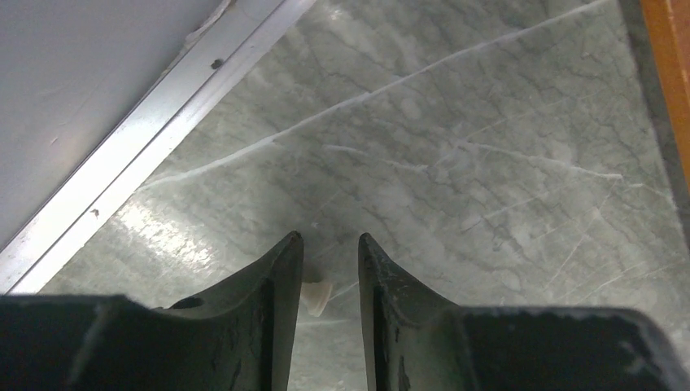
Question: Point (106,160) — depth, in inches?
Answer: 5.2 inches

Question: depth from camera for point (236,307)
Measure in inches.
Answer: 2.8 inches

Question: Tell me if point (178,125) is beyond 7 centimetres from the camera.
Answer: Yes

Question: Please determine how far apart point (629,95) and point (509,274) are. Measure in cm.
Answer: 10.2 centimetres

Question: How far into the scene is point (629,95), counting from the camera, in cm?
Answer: 16.4 centimetres

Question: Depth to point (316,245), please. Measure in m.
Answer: 0.155 metres

